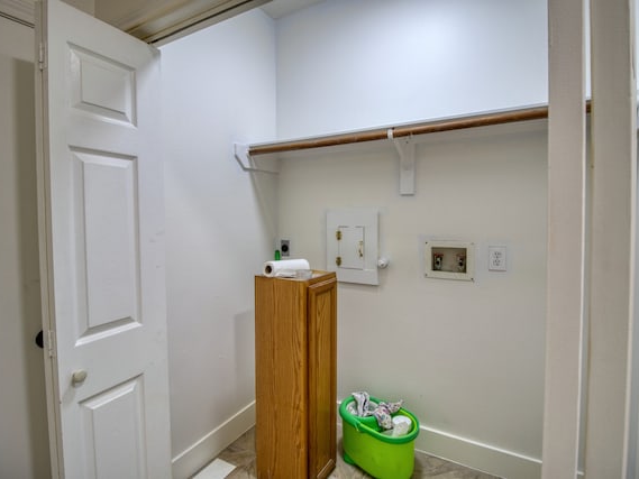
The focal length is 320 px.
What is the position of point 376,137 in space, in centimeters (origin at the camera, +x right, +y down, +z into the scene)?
(30, -54, 166)

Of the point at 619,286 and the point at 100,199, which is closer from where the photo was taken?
the point at 619,286

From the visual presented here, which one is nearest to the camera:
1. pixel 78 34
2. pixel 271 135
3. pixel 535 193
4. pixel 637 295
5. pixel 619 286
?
pixel 619 286

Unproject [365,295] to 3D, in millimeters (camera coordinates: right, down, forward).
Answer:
(301, 365, 2042)

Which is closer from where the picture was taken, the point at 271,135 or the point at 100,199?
the point at 100,199

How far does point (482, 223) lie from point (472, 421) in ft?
3.62

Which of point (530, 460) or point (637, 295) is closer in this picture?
point (637, 295)

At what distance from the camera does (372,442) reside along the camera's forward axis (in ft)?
5.39

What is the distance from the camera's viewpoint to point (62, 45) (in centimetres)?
97

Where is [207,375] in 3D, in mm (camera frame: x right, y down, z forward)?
(-644, 783, 1836)

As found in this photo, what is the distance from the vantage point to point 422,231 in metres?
1.85

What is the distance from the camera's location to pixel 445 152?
177 centimetres

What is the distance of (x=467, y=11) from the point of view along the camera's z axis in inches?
66.7

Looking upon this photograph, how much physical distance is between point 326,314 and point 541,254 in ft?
3.71

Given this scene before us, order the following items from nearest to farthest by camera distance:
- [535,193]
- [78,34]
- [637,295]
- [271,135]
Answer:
[637,295], [78,34], [535,193], [271,135]

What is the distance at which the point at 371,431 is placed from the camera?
1633 mm

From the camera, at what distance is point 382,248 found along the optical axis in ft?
6.47

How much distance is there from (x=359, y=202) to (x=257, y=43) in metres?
1.31

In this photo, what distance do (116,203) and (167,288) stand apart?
623 millimetres

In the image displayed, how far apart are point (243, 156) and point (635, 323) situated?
1.95m

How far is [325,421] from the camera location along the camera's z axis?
1684 mm

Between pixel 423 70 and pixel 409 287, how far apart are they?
50.5 inches

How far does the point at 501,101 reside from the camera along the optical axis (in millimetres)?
1639
